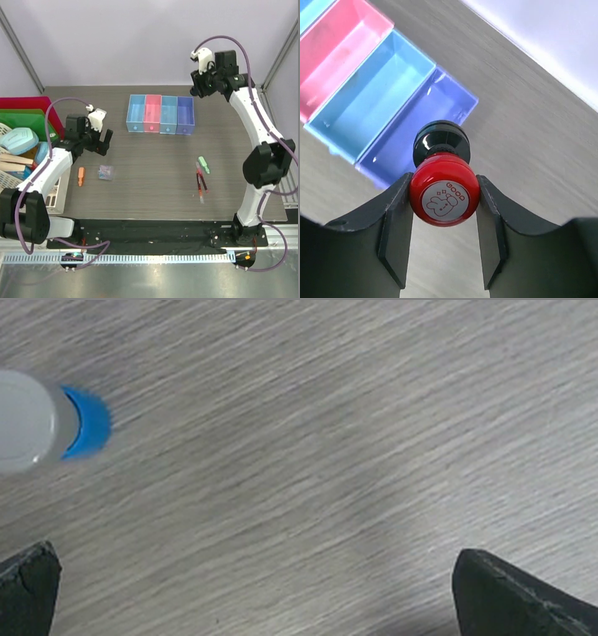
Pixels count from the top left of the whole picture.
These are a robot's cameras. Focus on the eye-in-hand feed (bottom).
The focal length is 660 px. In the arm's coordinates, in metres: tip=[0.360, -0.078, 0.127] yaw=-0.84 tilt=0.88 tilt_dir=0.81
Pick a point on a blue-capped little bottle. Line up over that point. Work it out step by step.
Blue-capped little bottle: at (29, 421)
Where the gripper would land: (292, 523)
Offset right in the image ≈ -0.076 m
Offset up in the image ≈ 0.036 m
Image right, in the arm's axes = (cos(yaw), sin(yaw)) = (cos(-0.84), sin(-0.84)) = (0.667, -0.745)
Image up, in the arm's axes = (-sin(yaw), cos(yaw)) = (0.745, 0.667)
Move = offset right × image right + offset up × image up = -0.076 × (0.667, -0.745) + 0.036 × (0.745, 0.667) = (-0.024, 0.081) m
Goal = tip + move = (0.360, -0.078) + (-0.024, 0.081) = (0.336, 0.003) m
Length of the move = √((-0.024)² + 0.081²) = 0.084 m
Already lined up (within 0.02 m)? 0.084 ≥ 0.02, so no
